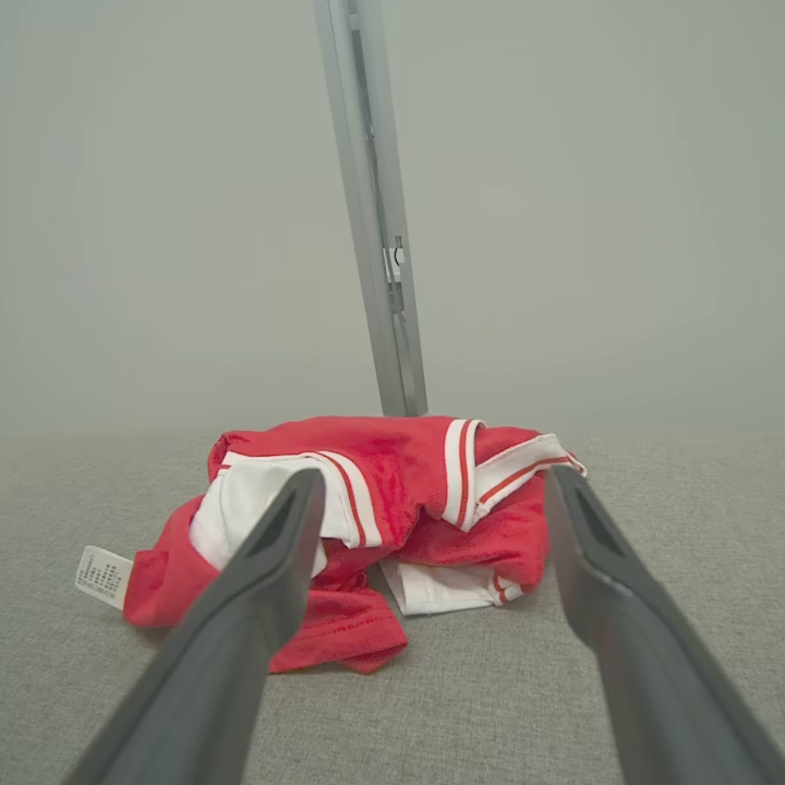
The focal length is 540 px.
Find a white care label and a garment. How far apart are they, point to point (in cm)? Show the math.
White care label: at (105, 570), depth ~ 26.5 cm
Garment: at (434, 483), depth ~ 25.4 cm
Gap in the image plane ~ 16.9 cm
Depth gap = 26.5 - 25.4 = 1.1 cm
Total distance = sqrt(gap in the image plane**2 + depth gap**2) = sqrt(16.9**2 + 1.1**2) = 16.9 cm
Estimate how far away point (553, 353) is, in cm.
73.3
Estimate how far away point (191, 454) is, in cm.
47.6
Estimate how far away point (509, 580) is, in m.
0.247
